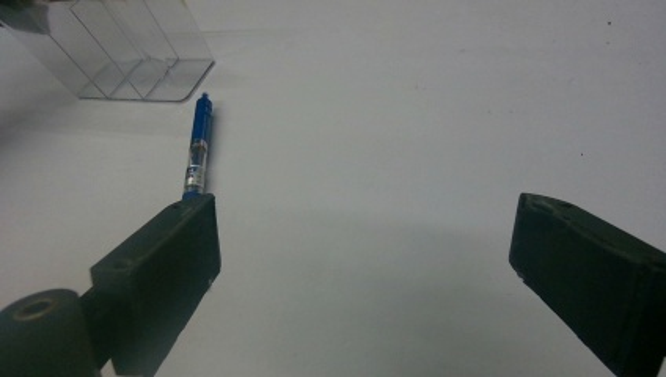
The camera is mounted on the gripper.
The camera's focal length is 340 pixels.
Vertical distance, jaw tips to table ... 6.2 cm
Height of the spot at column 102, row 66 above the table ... 3.6 cm
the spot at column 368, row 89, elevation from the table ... 0.0 cm
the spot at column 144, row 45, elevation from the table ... 5.2 cm
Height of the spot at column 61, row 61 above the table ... 4.0 cm
